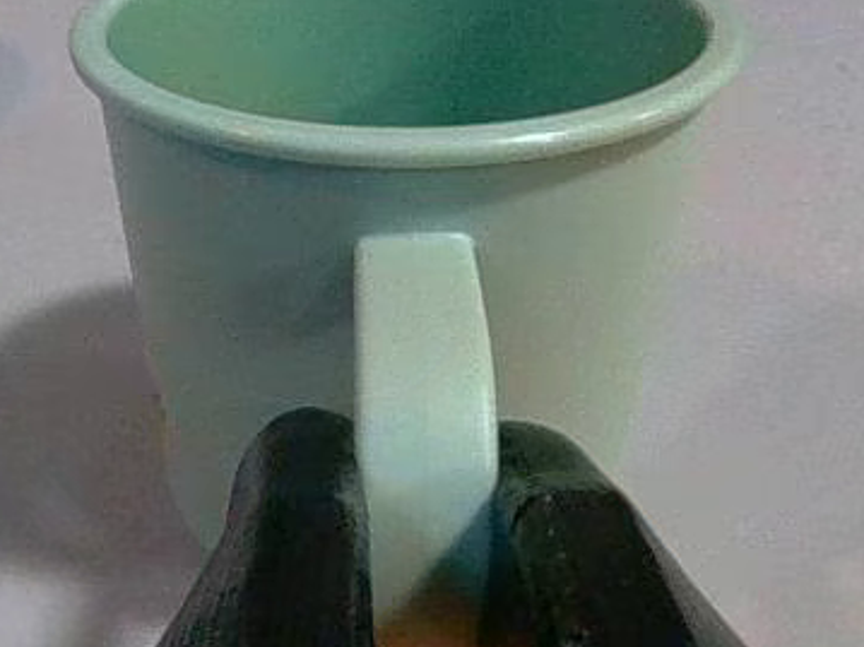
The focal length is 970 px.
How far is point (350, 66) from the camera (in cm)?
17.3
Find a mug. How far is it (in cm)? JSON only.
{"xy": [400, 143], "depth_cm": 10.0}
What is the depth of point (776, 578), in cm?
16.4
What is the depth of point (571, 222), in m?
0.112
